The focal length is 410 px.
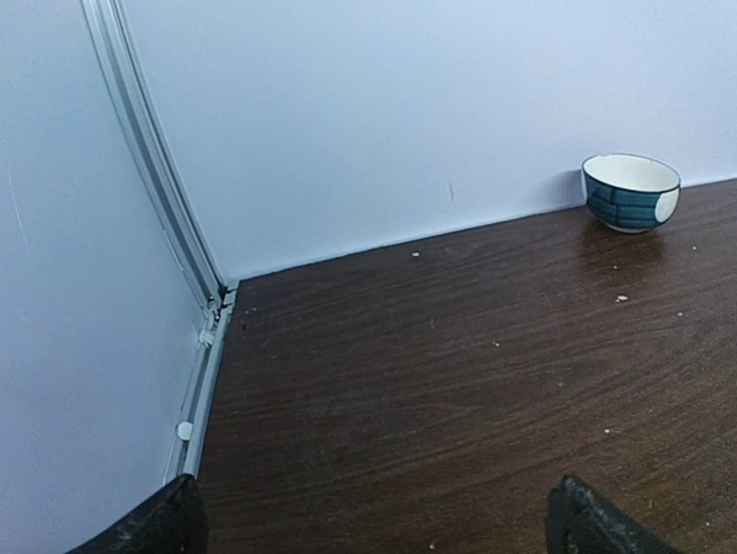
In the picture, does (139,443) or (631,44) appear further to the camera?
(631,44)

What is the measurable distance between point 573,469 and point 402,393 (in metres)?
0.129

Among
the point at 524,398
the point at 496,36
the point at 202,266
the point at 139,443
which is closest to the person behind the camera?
the point at 524,398

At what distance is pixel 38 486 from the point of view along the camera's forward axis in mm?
167

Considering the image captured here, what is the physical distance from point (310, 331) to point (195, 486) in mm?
273

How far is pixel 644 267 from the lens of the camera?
1.120ft

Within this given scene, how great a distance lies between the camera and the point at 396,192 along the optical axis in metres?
0.463

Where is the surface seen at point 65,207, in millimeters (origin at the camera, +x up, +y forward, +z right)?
(56, 263, -237)

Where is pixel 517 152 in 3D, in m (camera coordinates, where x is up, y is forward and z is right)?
(0.147, 0.450, 0.173)

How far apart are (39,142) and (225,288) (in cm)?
29.4

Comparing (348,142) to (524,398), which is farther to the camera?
(348,142)

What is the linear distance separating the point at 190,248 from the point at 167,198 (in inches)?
2.52

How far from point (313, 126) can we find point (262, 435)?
0.308 m

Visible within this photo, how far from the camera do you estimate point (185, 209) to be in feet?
1.434

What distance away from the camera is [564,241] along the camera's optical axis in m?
0.402

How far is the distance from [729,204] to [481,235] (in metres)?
0.359

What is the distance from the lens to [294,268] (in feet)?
1.515

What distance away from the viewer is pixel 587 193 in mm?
397

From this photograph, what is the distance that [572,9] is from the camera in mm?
370

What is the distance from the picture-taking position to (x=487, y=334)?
1.041 ft

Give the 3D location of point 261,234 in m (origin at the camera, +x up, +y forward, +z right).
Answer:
(0.050, 0.473, -0.125)

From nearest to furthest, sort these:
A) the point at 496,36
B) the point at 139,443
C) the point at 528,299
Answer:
the point at 139,443
the point at 528,299
the point at 496,36

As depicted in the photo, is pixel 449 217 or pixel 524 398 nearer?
pixel 524 398
